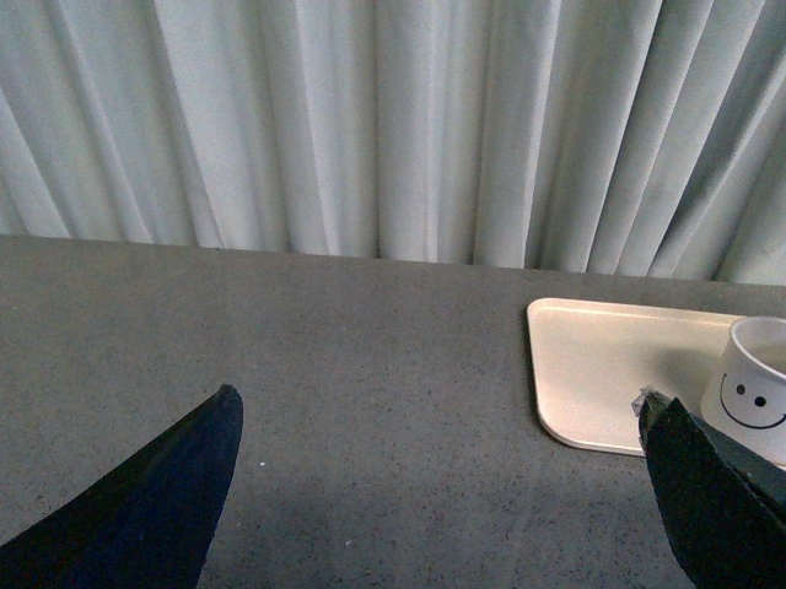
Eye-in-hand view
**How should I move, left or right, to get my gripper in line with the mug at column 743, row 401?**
right

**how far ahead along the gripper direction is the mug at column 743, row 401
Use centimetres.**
roughly 20.4 cm

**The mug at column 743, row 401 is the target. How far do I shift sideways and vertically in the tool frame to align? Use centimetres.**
right 25.9 cm, down 18.2 cm

